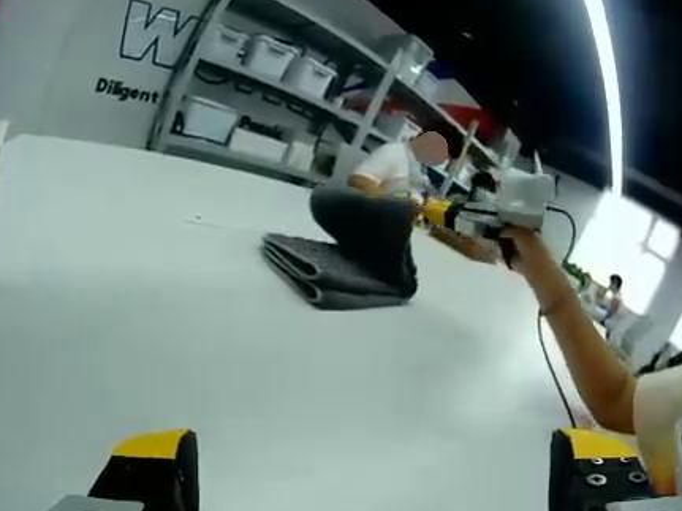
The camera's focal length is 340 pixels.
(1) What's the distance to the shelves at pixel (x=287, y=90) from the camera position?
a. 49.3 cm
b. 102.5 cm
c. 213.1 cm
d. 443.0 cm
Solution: c
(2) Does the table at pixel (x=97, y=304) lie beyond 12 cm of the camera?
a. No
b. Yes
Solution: b
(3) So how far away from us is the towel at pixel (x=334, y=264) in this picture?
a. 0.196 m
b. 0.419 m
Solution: b
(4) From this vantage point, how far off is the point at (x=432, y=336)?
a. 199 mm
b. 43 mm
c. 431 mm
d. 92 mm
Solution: c
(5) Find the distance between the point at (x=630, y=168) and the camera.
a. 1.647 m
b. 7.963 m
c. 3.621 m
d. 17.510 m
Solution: c
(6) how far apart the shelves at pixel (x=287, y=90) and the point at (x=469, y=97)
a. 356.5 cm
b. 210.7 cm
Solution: a
